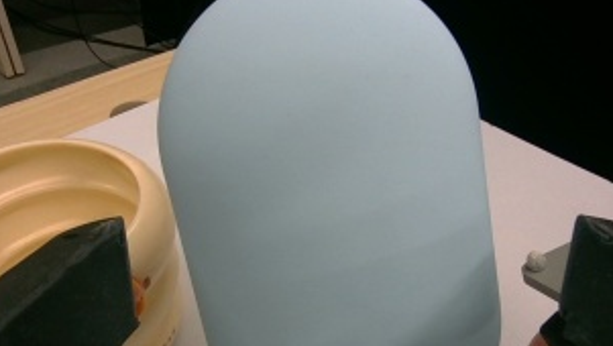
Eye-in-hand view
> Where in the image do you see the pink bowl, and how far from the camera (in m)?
No pink bowl visible
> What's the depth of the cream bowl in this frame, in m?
0.218
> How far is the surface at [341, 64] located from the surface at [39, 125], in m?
0.399
